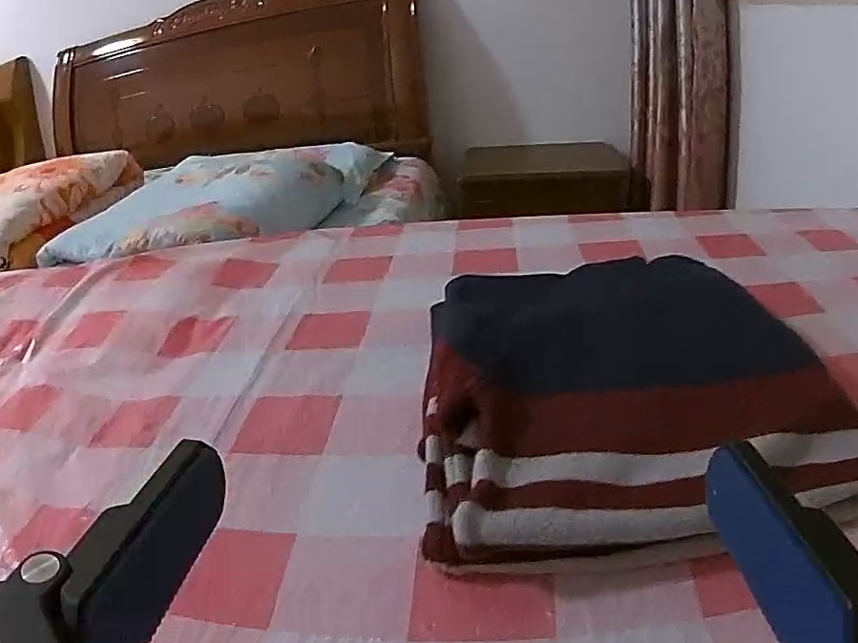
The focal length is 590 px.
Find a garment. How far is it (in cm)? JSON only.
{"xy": [579, 401], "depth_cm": 26.0}
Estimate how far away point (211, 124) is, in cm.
186.8
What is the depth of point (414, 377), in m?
0.358
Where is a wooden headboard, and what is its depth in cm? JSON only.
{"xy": [235, 73], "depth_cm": 181.8}
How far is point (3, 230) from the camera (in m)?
0.973
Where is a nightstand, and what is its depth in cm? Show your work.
Pixel: (505, 181)
Edges: (459, 183), (630, 175)
Apparent span = √((630 - 459)² + (183 - 175)²) = 171 px
True span ≈ 48.9 cm
Distance from the camera = focal length · true span / apparent span = 590 · 48.9 / 171 = 168.7 cm
